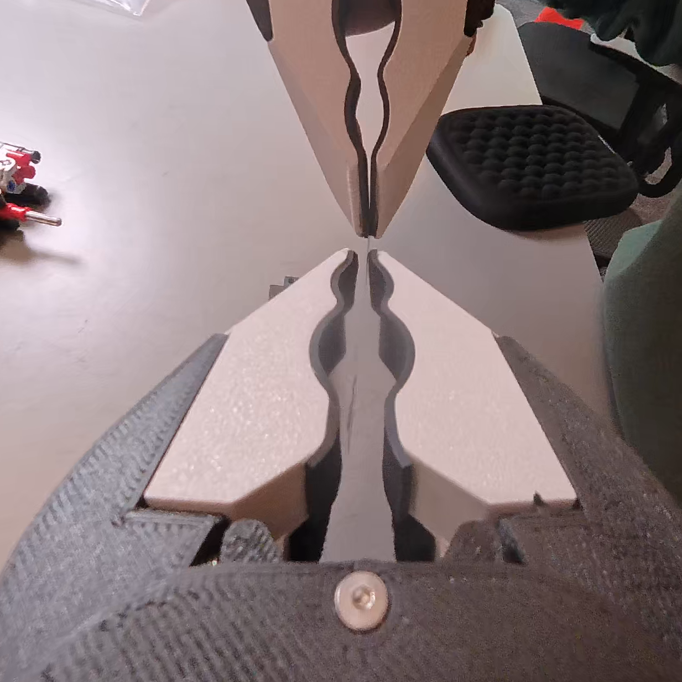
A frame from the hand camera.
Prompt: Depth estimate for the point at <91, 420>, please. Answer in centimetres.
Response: I'd estimate 20.4 centimetres.

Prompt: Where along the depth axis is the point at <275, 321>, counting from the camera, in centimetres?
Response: Maybe 10.1 centimetres.

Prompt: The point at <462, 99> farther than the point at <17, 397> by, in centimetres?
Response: Depth difference is 19.0 centimetres.

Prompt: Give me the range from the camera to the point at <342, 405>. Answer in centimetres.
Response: 22.7 centimetres or so.

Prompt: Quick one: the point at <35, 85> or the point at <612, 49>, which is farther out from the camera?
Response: That would be the point at <612, 49>.

